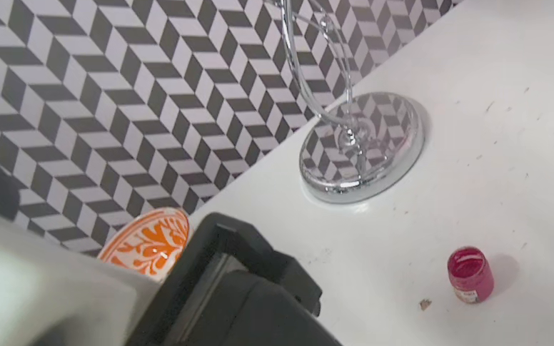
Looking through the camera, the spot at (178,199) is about 69 centimeters away.
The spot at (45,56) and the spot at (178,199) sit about 20 centimeters from each other.
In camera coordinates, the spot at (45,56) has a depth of 58 centimeters.
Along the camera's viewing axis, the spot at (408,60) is 65 centimeters out.
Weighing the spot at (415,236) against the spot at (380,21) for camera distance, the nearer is the spot at (415,236).
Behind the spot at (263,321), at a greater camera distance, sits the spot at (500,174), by 30 centimeters.
